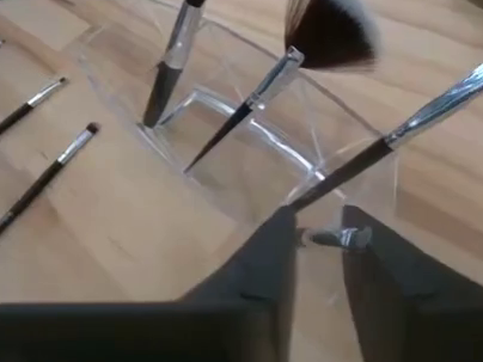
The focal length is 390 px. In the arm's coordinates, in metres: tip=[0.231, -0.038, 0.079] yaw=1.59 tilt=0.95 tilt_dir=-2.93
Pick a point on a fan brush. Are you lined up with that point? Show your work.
Fan brush: pixel (305, 41)
Where the gripper would land if lowered straight down: (356, 299)
Error right in the image ≈ -0.002 m
Error up in the image ≈ 0.069 m
Image right, in the arm's axes = (cos(yaw), sin(yaw)) = (cos(1.59), sin(1.59)) = (-0.019, 1.000)
Image up, in the arm's axes = (-sin(yaw), cos(yaw)) = (-1.000, -0.019)
Move = error right × image right + error up × image up = -0.002 × (-0.019, 1.000) + 0.069 × (-1.000, -0.019) = (-0.069, -0.003) m
New position = tip + move = (0.231, -0.038) + (-0.069, -0.003) = (0.162, -0.041) m
Distance to move = √((-0.069)² + (-0.003)²) = 0.069 m
Lined up (within 0.02 m)? 0.069 ≥ 0.02, so no
